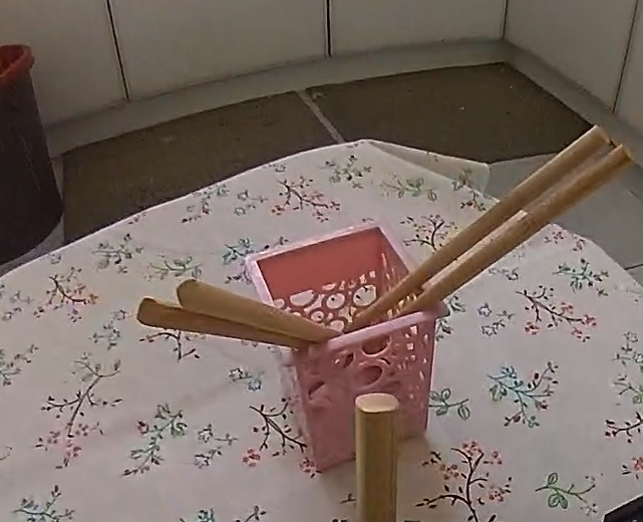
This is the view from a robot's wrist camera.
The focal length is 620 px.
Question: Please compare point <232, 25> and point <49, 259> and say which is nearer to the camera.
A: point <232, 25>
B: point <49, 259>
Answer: B

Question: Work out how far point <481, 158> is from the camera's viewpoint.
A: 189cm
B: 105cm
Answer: B

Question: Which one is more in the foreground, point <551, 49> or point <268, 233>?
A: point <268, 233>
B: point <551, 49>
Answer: A

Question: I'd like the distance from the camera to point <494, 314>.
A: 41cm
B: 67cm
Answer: A

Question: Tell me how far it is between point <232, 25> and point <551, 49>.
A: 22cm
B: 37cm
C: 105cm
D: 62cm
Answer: D

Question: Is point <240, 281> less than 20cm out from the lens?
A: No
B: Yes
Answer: A

